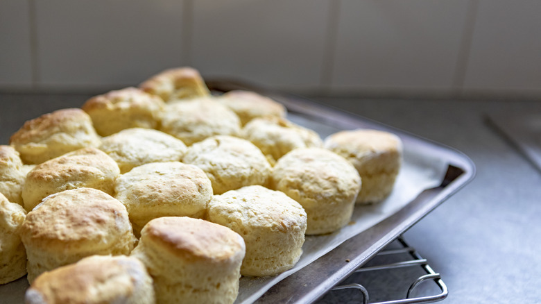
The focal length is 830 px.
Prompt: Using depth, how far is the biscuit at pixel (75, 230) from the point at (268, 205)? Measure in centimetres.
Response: 12.5 cm

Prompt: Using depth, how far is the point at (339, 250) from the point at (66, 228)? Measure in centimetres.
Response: 18.3 cm

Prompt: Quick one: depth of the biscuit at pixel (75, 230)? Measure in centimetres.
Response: 46.2 cm

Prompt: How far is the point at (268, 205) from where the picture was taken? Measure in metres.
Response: 0.524 m

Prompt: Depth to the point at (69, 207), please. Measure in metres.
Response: 0.479 m

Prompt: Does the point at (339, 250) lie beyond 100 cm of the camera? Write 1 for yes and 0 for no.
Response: 0

